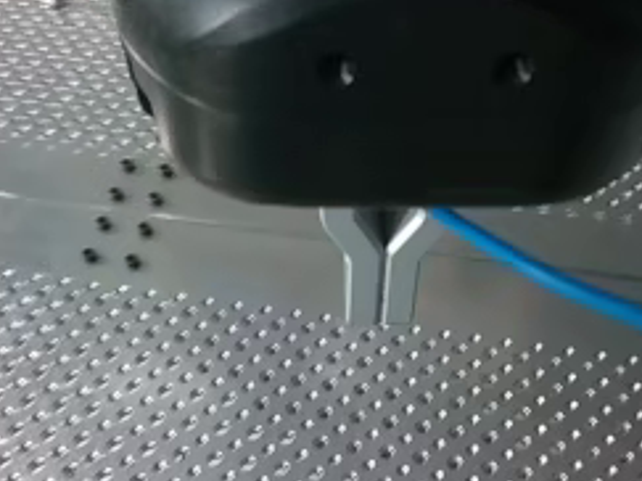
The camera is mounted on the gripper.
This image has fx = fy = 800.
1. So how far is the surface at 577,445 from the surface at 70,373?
Straight line: 314 millimeters.
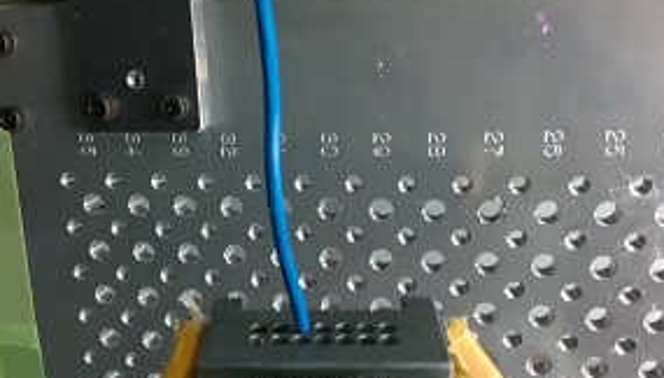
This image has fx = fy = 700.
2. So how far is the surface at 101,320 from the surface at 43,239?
Straight line: 43 millimeters.
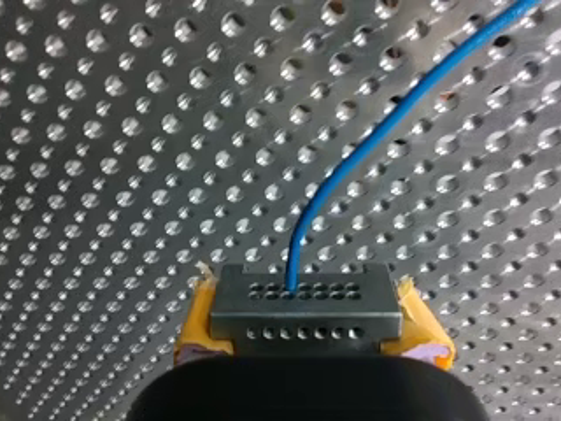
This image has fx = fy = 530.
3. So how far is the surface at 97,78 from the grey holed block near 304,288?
Straight line: 164 millimeters.
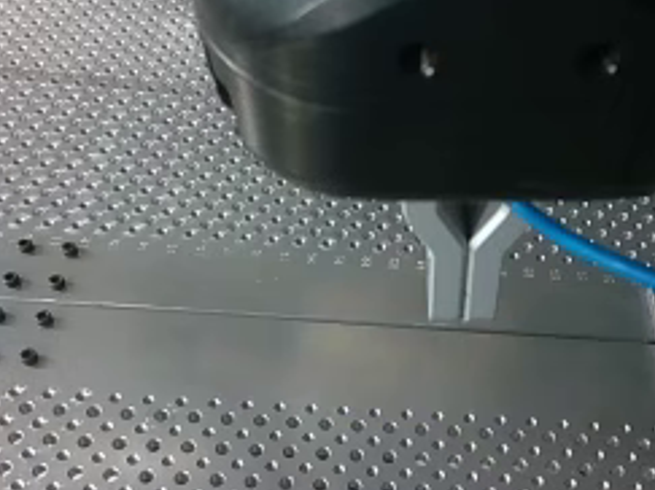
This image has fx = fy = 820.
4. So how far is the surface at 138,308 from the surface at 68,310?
Straight line: 44 millimeters.
